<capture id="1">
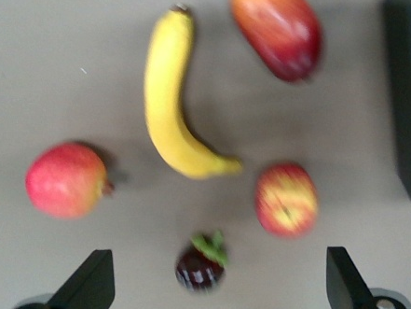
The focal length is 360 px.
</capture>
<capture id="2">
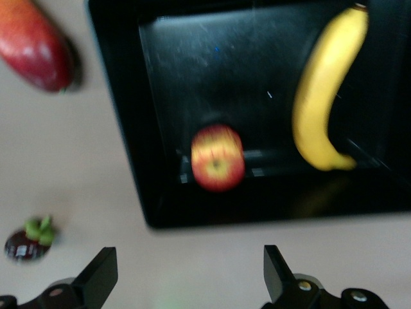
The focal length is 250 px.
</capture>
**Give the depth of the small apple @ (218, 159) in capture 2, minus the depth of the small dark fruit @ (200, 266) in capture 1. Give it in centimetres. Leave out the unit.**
-14.5

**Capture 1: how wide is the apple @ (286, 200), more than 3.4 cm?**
Yep.

